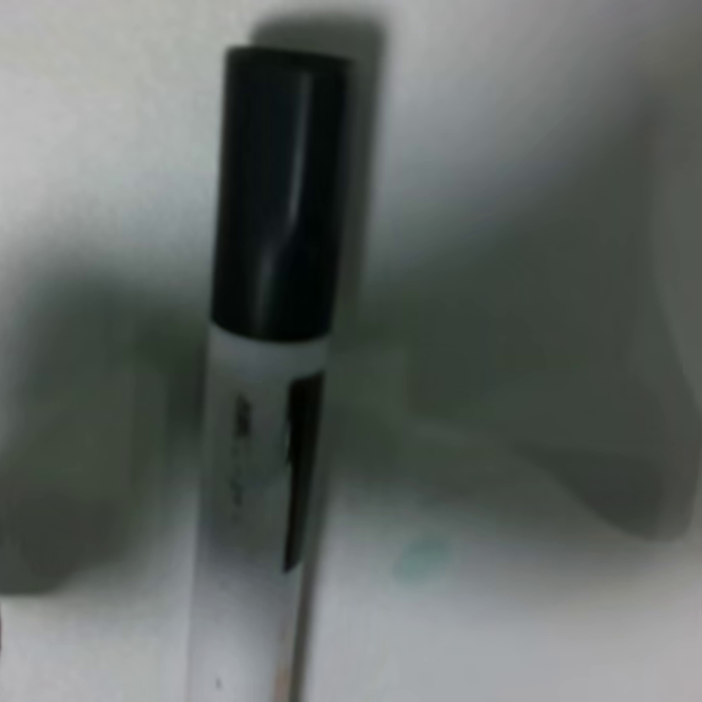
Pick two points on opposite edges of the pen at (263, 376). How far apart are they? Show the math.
Physical size ≈ 1.4 cm
Edge pixels: (206, 373), (321, 380)
Apparent size = √((321 - 206)² + (380 - 373)²) = 115 px
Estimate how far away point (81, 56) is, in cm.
9.9
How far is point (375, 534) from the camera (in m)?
0.125
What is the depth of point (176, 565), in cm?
12.5
